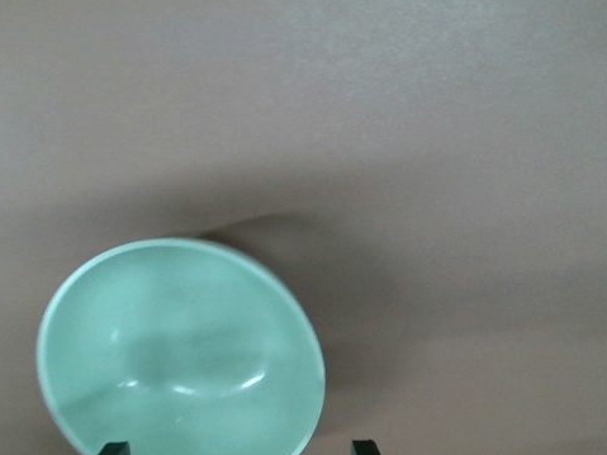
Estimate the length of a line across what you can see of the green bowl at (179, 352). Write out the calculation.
Actual span ≈ 13.9 cm
Edges: (38, 368), (323, 368)
Span in the image = 323 − 38 = 285 px
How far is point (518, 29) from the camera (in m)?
0.21
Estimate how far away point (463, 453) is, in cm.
28.4
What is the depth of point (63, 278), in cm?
27.3
